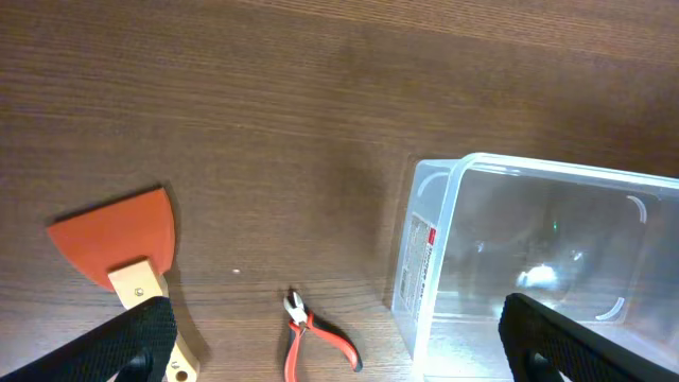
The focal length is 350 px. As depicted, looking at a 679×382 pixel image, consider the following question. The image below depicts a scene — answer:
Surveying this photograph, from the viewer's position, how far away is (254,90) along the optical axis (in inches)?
11.73

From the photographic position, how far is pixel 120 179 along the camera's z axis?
292 mm

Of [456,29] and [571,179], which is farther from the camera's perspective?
[571,179]

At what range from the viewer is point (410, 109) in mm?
323

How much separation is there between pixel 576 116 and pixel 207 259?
1.290ft

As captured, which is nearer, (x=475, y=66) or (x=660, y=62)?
(x=475, y=66)

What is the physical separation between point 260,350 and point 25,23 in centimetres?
33.7

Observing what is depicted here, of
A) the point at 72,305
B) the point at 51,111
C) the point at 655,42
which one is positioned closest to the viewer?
the point at 51,111

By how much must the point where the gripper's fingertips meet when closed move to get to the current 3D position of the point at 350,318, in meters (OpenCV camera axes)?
(0.012, 0.094, 0.251)

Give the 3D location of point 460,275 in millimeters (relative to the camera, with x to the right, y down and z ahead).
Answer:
(127, 87, 359)

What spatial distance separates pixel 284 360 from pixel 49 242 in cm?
23.4

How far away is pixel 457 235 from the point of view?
351 mm

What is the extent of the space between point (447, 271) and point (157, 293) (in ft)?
0.903

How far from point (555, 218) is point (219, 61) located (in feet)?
1.211

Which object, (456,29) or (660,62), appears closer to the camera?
(456,29)

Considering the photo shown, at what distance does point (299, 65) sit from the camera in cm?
30.1

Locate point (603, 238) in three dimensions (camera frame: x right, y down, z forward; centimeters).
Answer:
(29.4, 5.2, 38.1)

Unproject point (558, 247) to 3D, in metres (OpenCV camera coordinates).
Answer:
(0.239, 0.061, 0.373)

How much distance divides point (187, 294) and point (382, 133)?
23.4 centimetres

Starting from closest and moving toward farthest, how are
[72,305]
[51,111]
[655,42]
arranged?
[51,111] < [72,305] < [655,42]

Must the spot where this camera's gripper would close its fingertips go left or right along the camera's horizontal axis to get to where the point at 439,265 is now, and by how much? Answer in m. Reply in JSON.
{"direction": "right", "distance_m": 0.072}

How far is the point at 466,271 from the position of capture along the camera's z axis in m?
0.360

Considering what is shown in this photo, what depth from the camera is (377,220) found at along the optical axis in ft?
1.098

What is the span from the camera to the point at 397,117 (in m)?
0.322

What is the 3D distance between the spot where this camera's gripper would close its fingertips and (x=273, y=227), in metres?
0.232

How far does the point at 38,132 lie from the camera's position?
0.276 metres

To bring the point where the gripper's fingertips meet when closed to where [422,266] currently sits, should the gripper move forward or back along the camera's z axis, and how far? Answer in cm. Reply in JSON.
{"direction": "forward", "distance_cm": 17.6}
